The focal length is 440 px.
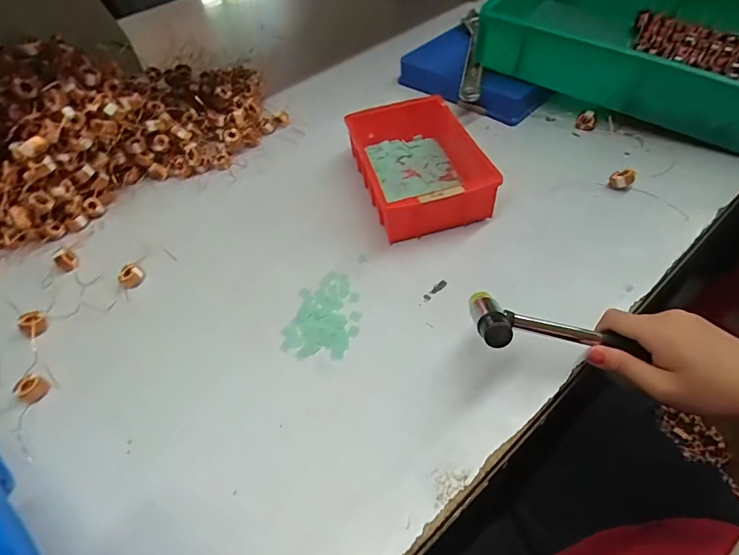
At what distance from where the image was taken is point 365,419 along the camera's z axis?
370mm

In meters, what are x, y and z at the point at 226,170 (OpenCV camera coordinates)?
(-0.201, -0.151, 0.614)

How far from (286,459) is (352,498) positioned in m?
0.061

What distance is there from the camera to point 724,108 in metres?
0.519

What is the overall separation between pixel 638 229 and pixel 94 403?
1.870 ft

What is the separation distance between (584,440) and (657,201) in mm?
282

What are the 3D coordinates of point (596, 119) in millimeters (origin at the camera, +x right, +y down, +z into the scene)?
(306, -213, 589)

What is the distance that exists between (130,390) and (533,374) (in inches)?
14.49

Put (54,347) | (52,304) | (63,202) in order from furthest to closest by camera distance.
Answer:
(63,202)
(52,304)
(54,347)

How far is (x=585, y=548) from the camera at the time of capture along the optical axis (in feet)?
1.255

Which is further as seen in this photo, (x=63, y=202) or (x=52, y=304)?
(x=63, y=202)

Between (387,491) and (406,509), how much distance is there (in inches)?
0.76

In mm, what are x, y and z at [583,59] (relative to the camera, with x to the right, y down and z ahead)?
(270, -275, 551)

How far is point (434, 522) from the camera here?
31.5 centimetres

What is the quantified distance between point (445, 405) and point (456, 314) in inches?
3.78

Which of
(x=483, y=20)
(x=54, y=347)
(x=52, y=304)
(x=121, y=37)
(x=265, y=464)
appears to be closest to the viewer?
(x=265, y=464)

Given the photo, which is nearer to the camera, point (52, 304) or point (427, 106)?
point (52, 304)

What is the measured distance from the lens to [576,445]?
0.501 m

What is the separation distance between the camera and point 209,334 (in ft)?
1.452

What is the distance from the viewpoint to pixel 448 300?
442mm

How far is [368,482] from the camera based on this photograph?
0.338 metres

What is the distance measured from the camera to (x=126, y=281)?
483mm

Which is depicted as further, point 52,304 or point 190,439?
point 52,304
